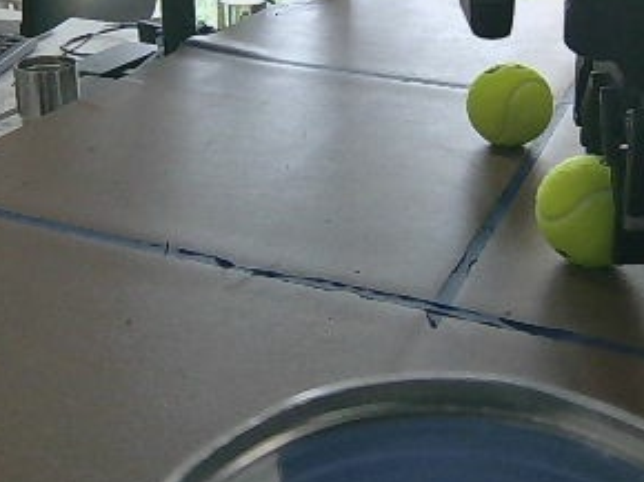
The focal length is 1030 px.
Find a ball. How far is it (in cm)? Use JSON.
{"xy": [507, 98], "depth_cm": 79.4}
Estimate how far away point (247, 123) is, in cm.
87.2
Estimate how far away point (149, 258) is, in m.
0.633
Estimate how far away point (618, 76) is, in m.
0.556
